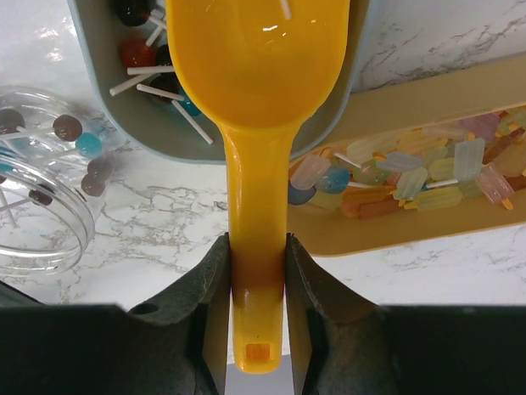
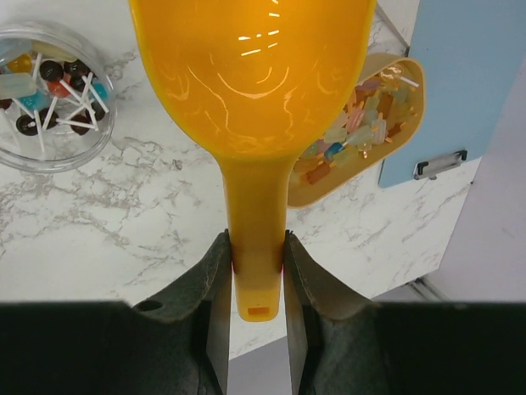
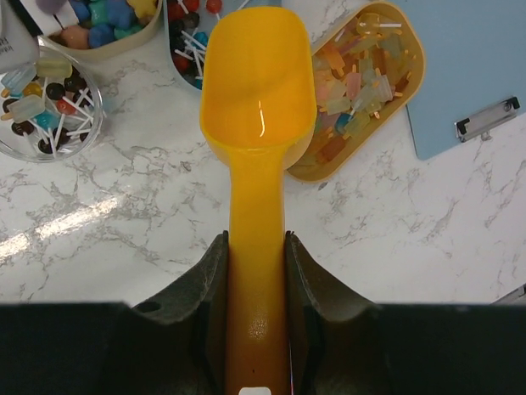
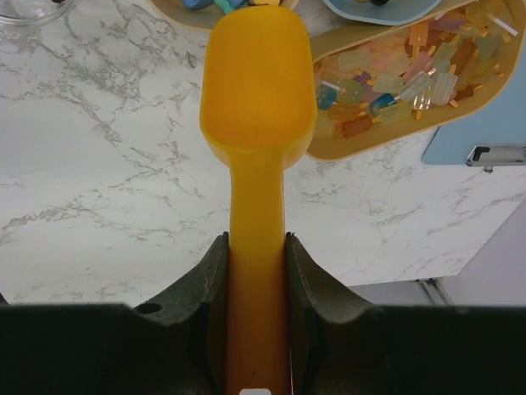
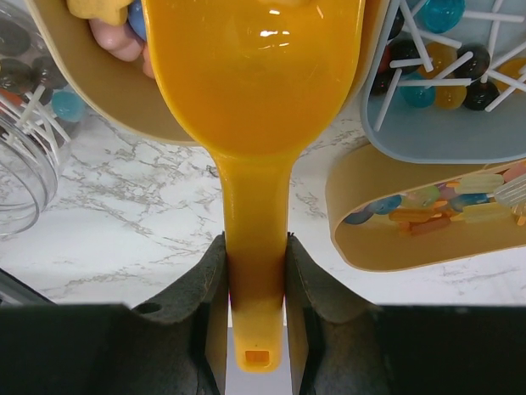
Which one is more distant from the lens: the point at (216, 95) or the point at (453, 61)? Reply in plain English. My answer is the point at (453, 61).
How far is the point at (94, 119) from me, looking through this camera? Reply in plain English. It's 17.9 cm away.
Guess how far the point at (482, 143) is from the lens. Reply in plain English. Approximately 15.0 cm.
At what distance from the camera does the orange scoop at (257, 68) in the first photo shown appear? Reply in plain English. The orange scoop at (257, 68) in the first photo shown sits about 9.9 cm away.
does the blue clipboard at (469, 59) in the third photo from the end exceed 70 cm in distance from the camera nope
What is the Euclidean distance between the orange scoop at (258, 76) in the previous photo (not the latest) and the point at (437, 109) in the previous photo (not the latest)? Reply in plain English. Approximately 21.6 cm.
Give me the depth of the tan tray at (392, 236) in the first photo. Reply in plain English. Approximately 22.3 cm.
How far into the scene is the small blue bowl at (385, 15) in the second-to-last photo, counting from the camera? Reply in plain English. That's 22.8 cm.
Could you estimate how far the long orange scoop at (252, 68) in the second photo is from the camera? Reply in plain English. The depth is 8.3 cm.
